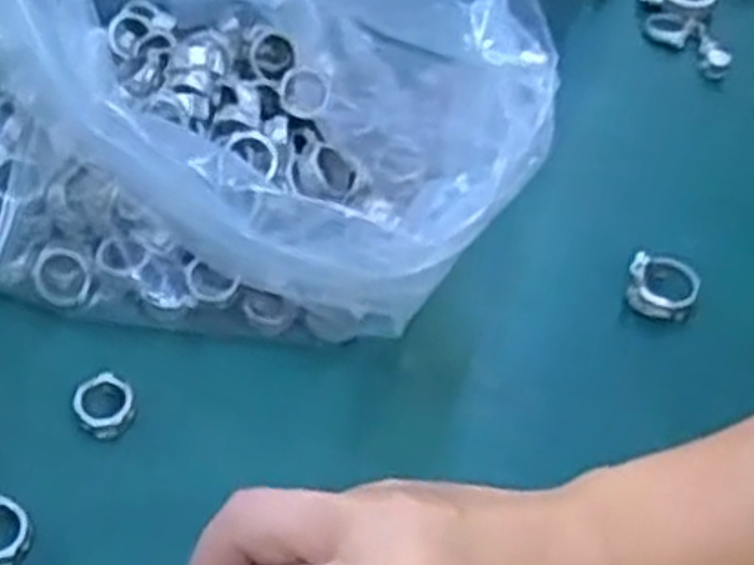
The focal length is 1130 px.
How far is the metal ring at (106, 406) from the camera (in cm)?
40.7
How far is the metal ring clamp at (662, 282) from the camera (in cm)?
43.4
